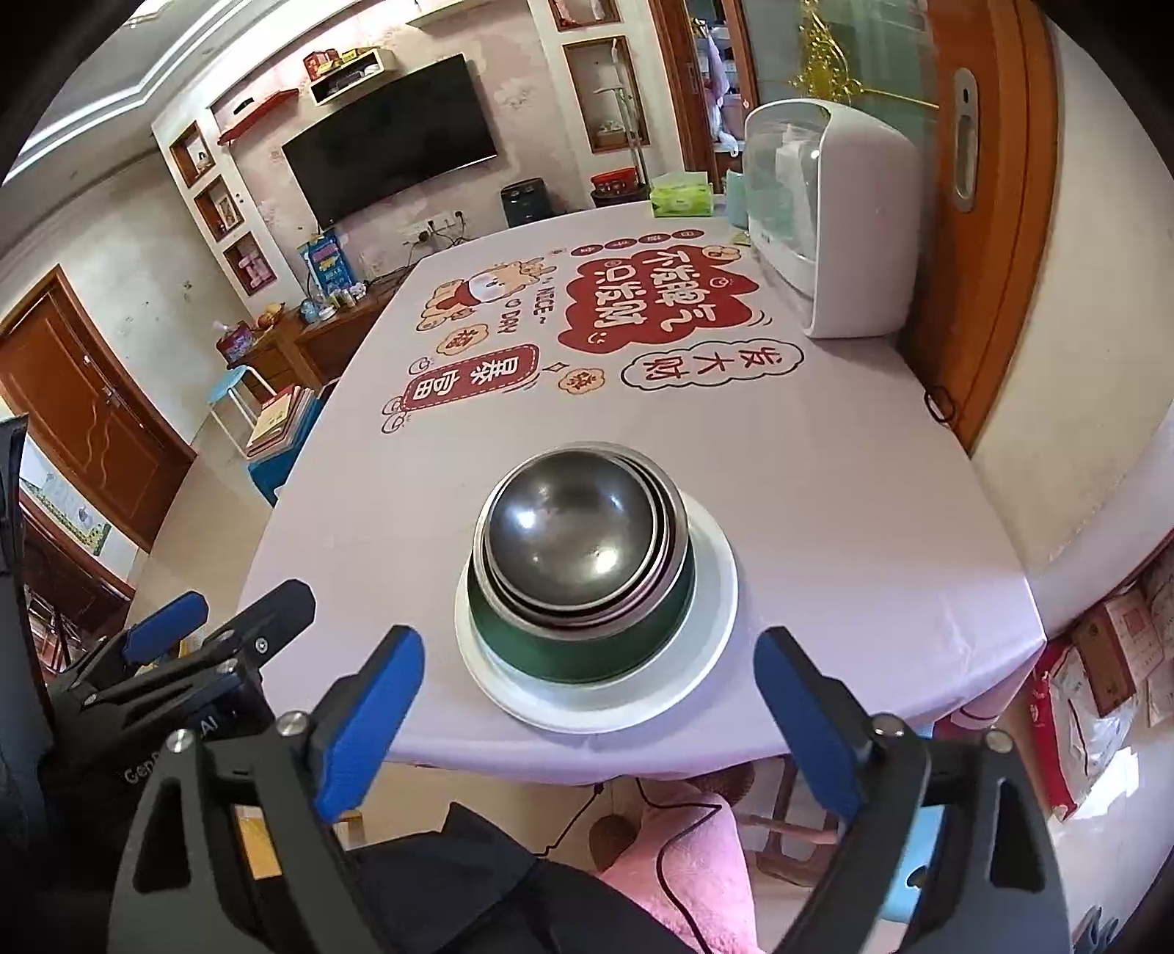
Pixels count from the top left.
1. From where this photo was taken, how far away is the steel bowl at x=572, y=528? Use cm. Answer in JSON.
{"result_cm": 29.0}
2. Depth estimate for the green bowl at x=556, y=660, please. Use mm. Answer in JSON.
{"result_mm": 296}
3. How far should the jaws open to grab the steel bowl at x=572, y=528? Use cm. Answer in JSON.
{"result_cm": 11.3}
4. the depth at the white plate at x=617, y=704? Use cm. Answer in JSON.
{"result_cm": 28.9}
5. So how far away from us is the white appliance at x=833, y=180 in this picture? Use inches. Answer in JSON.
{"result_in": 12.0}
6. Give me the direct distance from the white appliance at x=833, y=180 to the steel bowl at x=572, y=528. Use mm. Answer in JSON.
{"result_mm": 415}
